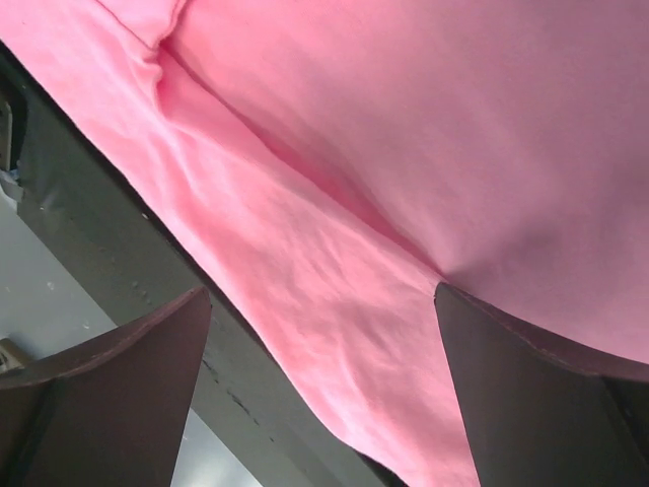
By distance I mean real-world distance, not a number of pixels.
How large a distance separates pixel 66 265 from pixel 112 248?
0.255 feet

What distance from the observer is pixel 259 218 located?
0.585 ft

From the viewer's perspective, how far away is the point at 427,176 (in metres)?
0.135

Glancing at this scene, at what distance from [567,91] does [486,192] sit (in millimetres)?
35

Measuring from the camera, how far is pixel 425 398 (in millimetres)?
176

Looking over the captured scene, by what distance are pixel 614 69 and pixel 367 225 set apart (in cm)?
8.6

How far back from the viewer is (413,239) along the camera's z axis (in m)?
0.149

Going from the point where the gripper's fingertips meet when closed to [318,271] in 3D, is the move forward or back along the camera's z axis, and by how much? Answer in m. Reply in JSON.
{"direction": "forward", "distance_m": 0.027}

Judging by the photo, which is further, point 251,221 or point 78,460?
point 251,221

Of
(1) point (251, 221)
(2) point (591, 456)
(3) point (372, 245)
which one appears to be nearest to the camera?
(2) point (591, 456)

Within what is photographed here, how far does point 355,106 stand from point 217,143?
0.059 metres

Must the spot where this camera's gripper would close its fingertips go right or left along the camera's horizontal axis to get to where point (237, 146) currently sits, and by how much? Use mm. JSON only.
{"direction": "left", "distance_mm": 34}

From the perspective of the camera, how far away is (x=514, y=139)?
0.381ft

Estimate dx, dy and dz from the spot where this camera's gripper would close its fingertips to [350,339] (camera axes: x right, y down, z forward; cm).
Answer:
(1.3, 2.4, 3.1)

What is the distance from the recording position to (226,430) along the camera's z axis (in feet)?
0.983

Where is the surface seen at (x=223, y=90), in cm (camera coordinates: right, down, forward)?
(-4.2, -6.5, 16.2)

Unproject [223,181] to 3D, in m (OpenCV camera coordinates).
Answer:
(-0.046, -0.031, 0.178)

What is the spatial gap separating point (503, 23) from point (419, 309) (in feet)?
0.334

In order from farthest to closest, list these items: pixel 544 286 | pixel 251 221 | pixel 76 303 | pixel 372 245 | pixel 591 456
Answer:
1. pixel 76 303
2. pixel 251 221
3. pixel 372 245
4. pixel 544 286
5. pixel 591 456

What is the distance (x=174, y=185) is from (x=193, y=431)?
0.237 meters

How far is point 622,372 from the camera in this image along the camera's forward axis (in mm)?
66

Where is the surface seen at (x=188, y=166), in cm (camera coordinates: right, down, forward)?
(-6.4, -3.8, 18.4)

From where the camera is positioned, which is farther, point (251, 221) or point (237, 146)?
point (251, 221)

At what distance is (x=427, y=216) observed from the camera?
0.142 m

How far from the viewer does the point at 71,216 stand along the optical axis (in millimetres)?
268

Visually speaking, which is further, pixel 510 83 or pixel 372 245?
pixel 372 245

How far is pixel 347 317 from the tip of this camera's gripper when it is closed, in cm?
3.3
